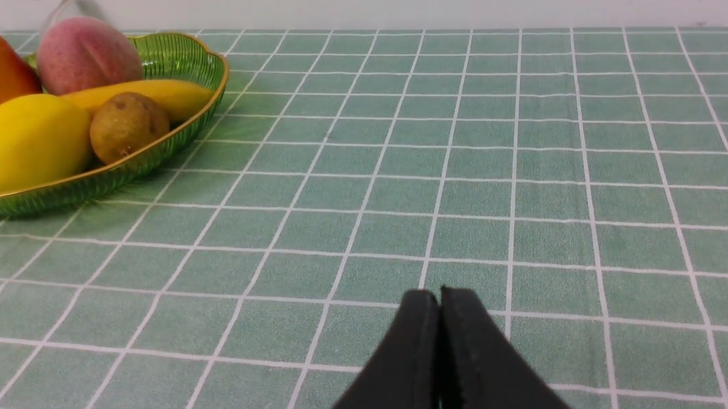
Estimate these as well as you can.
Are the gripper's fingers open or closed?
The gripper's fingers look closed, or very nearly so.
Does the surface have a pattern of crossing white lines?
Yes, white lines cross all over the green surface.
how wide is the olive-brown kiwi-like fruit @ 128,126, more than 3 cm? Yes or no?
yes
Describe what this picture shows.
A dark gripper points over a green surface with a white grid, and a green dish of fruit-like items sits at the upper left.
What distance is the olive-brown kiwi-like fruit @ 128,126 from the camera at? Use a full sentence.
The depth of the olive-brown kiwi-like fruit @ 128,126 is 42.0 cm.
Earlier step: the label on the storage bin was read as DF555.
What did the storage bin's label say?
DF555
